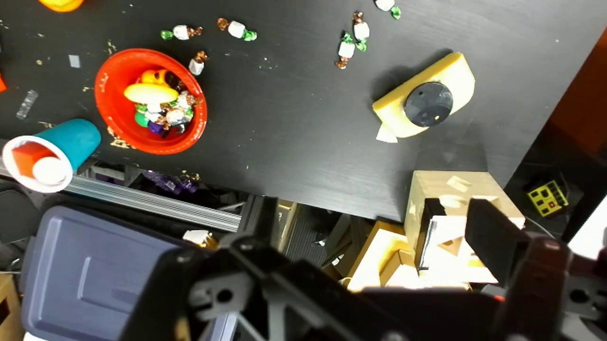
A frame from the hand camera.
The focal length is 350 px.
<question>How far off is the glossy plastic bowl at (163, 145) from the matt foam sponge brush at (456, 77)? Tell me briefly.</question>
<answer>48.4 cm</answer>
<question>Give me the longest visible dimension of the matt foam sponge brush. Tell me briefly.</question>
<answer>I make the matt foam sponge brush about 16.8 cm.</answer>
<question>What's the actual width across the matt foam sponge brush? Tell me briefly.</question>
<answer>I'd say 8.5 cm.</answer>
